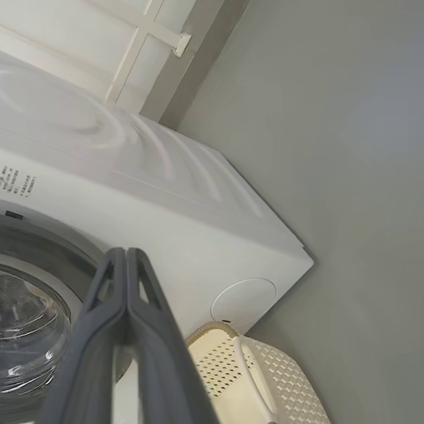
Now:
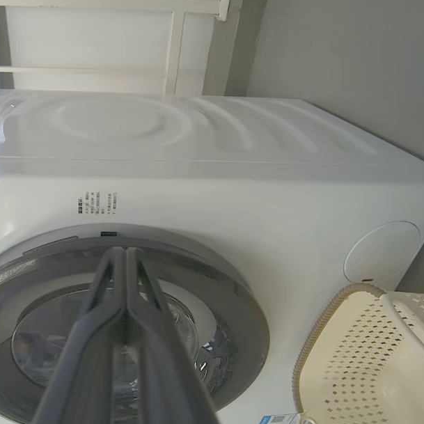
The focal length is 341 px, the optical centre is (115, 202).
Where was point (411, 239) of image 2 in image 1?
[268, 295]
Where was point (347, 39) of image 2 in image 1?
[271, 114]
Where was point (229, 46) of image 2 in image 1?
[175, 80]
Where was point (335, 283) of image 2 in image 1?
[200, 317]
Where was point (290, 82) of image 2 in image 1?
[215, 132]
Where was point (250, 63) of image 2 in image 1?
[188, 102]
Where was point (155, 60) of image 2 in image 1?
[107, 64]
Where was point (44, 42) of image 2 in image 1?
out of view
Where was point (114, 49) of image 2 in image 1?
[72, 37]
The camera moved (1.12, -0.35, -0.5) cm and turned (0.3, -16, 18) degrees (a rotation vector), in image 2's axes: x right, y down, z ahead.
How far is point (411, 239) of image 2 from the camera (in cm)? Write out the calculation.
In image 1: (268, 295)
Lens distortion: too large to triangulate
Depth by eye ≈ 43.0 cm
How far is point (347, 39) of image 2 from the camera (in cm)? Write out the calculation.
In image 1: (271, 114)
Lens distortion: too large to triangulate
Depth by eye ≈ 62.0 cm
